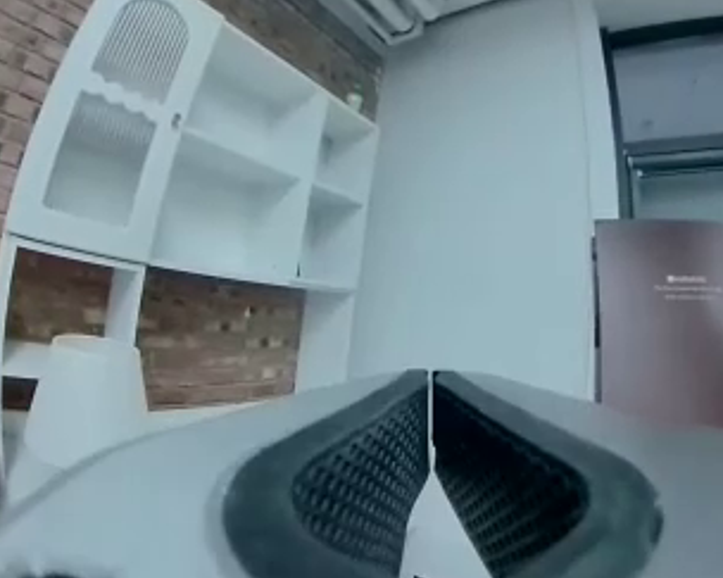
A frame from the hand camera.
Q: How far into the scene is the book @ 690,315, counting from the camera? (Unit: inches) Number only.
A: 7.6
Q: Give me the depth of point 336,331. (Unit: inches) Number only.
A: 52.5
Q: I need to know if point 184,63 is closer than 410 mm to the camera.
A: No.
